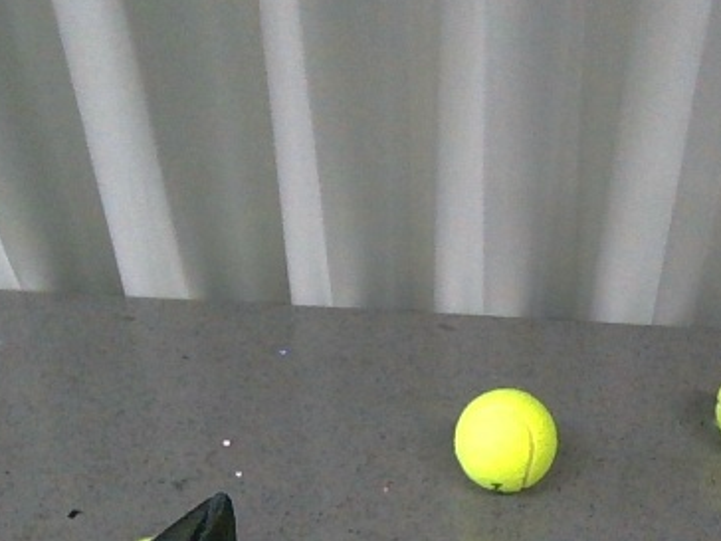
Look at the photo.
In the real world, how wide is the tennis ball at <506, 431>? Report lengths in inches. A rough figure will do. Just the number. 3
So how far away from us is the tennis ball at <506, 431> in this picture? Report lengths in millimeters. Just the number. 497
